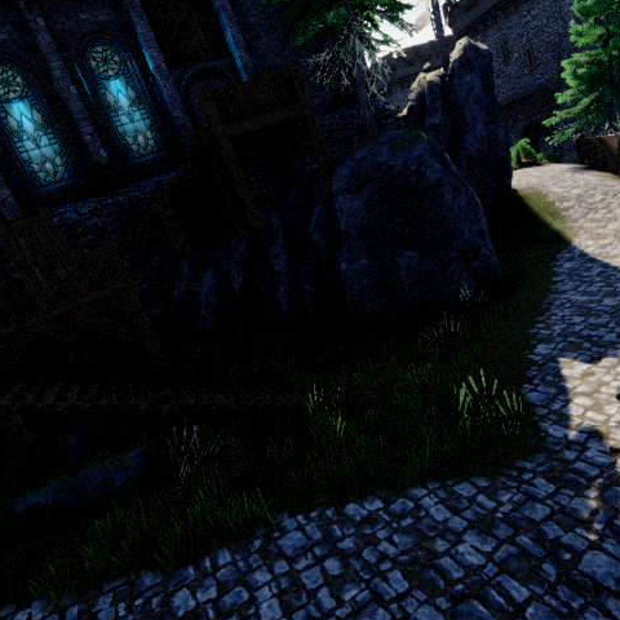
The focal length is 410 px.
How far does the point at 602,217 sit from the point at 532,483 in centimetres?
1426

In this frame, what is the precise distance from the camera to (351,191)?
514 inches

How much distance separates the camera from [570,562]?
5.05m

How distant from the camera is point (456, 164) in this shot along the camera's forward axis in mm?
17853

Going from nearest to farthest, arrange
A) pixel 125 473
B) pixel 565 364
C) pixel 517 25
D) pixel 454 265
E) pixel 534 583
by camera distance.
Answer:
pixel 534 583 < pixel 125 473 < pixel 565 364 < pixel 454 265 < pixel 517 25

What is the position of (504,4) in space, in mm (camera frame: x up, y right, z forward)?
(25490, 16161, 36038)

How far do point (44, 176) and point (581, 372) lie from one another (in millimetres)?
15536

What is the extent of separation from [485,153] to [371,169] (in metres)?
7.83

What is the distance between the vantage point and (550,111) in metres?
36.8

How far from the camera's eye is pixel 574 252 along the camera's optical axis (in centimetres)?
1547

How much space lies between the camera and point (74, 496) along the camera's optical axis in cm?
758

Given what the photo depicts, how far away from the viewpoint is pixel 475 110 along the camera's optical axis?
1687 centimetres

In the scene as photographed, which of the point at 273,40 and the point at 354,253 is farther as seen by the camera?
the point at 273,40

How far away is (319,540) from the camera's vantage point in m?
6.14

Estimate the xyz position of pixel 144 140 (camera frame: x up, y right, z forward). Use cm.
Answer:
(576, -568, 1402)

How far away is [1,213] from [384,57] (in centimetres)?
4783

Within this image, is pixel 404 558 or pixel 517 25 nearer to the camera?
pixel 404 558

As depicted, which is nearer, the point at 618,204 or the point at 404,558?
the point at 404,558

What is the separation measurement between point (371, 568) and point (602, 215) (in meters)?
17.0

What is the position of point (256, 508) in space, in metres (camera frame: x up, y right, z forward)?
(-3.36, -0.92, 6.85)

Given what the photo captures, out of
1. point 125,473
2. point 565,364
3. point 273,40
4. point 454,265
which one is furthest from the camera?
point 273,40

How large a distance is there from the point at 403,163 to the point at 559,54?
32.1 meters

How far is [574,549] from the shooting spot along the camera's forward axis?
5.20 m
